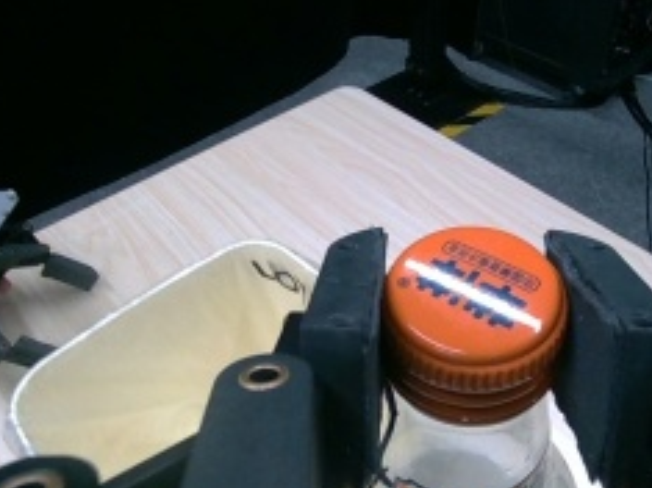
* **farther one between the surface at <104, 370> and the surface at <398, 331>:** the surface at <104, 370>
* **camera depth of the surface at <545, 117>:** 173 cm
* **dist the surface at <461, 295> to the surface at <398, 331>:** 1 cm
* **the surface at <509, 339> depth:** 8 cm
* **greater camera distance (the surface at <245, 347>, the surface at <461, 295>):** the surface at <245, 347>
